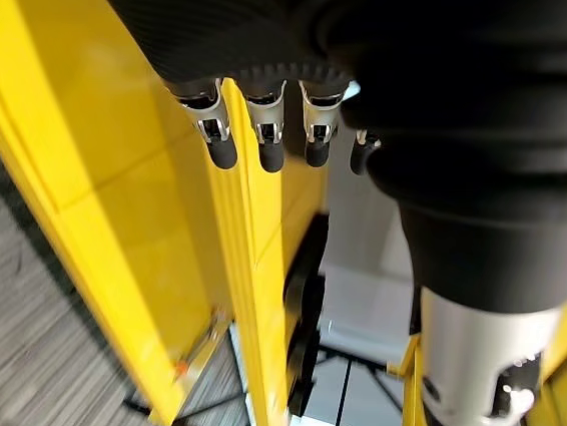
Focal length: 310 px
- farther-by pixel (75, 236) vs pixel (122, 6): 19.4 in
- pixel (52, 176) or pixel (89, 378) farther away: pixel (89, 378)
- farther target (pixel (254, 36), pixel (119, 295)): pixel (119, 295)
